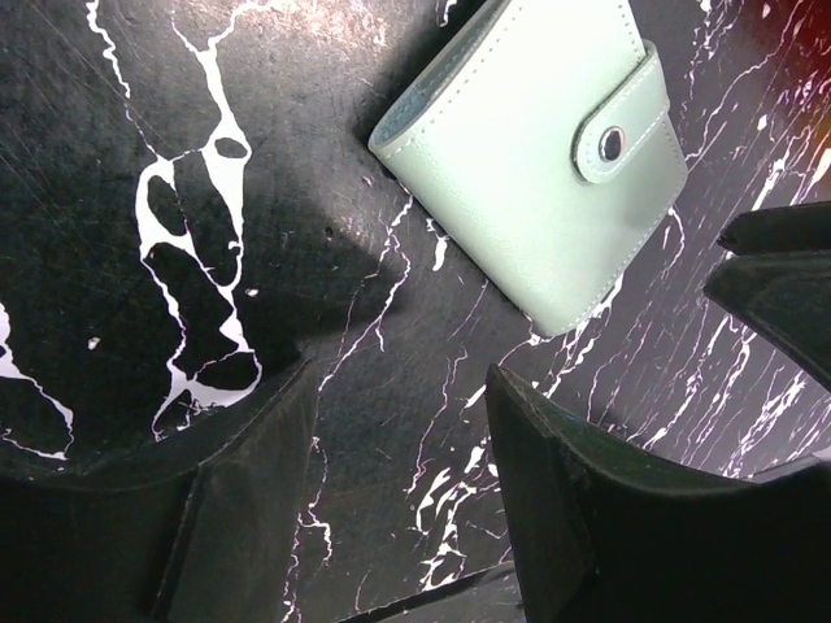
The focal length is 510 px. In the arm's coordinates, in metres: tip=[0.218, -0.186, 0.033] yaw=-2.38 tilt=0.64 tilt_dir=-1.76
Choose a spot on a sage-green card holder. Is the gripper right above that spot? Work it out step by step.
Sage-green card holder: at (533, 139)
Where the gripper would land: (367, 344)
Error right in the picture ~ 0.039 m
Error up in the picture ~ 0.065 m
Picture right, in the arm's axes = (cos(yaw), sin(yaw)) = (cos(-2.38), sin(-2.38)) = (-0.724, -0.690)
Picture up, in the arm's axes = (-sin(yaw), cos(yaw)) = (0.690, -0.724)
Move = error right * picture right + error up * picture up = 0.039 * (-0.724, -0.690) + 0.065 * (0.690, -0.724) = (0.017, -0.074) m
Goal = tip + move = (0.218, -0.186) + (0.017, -0.074) = (0.235, -0.260) m
Distance to move = sqrt(0.017**2 + (-0.074)**2) = 0.076 m
Lined up (within 0.02 m)? 0.076 >= 0.02, so no
